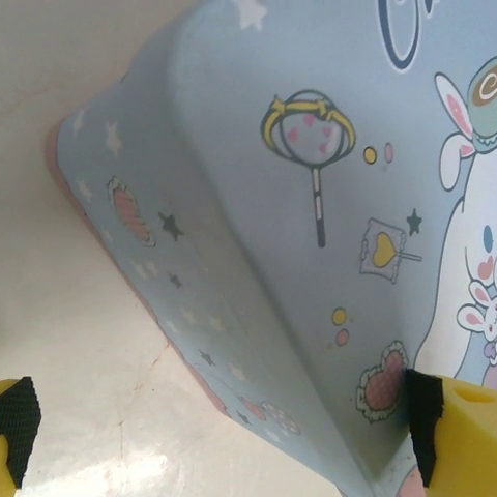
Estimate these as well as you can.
[request] How far must the jaws travel forward to reach the level of the white cartoon rabbit at 489,259? A rough figure will do.
[reply] It's 0.03 m.
[request] Estimate the sideways and vertical offset of the pale blue tin at 290,259 from the gripper's line of sight. A rough figure will do.
[reply] 0.01 m to the right and 0.04 m up in the end effector's frame.
[request] Work out how much the end effector should move sideways and vertically to point at the white cartoon rabbit at 489,259. A rough figure will do.
[reply] The move is 0.08 m to the right and 0.02 m up.
[request] What depth does the camera see the pale blue tin at 290,259 at? A rough figure will do.
[reply] Roughly 0.07 m.
